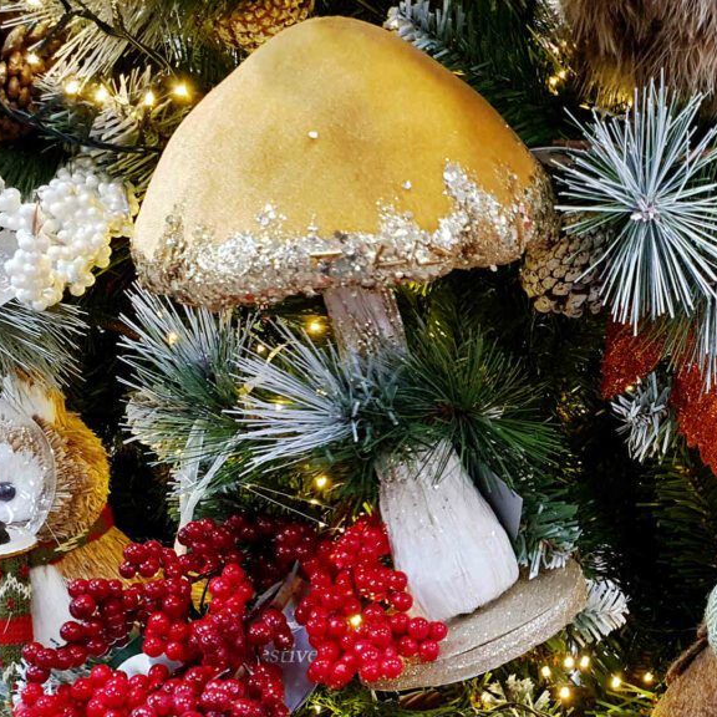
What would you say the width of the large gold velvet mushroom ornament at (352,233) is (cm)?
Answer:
17.6 centimetres
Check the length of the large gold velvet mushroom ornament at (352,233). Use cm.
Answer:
28.4 centimetres
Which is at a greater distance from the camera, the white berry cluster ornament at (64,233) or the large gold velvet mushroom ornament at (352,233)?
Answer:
The white berry cluster ornament
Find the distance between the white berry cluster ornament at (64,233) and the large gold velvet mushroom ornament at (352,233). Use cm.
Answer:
19.2 centimetres
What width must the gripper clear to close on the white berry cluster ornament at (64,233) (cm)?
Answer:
6.4 centimetres
